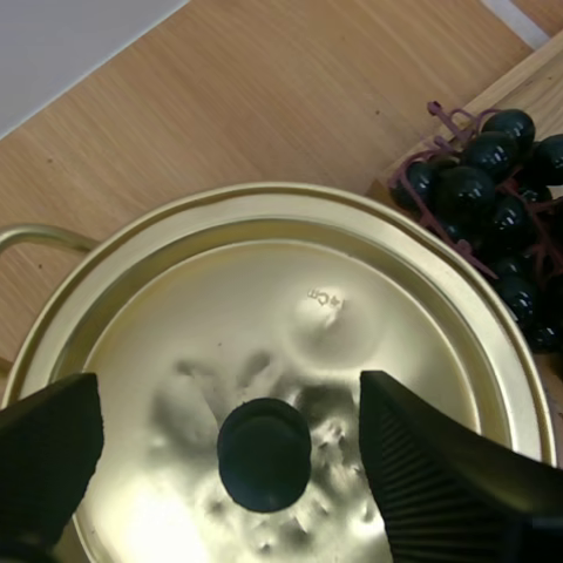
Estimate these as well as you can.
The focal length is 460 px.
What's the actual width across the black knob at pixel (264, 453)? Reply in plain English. About 24mm.
